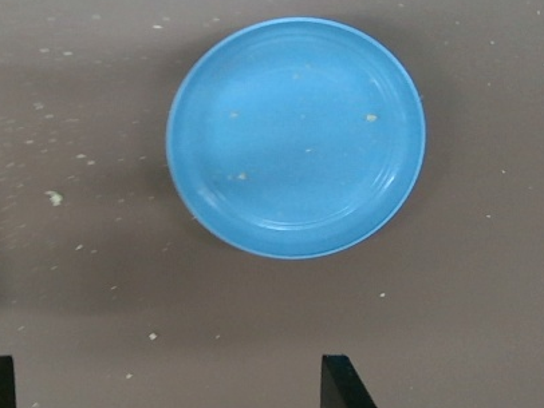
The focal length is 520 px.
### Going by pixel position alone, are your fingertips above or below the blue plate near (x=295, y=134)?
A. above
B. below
B

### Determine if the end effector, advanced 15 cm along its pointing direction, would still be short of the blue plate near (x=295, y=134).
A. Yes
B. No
A

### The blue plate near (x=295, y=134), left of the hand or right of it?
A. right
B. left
A

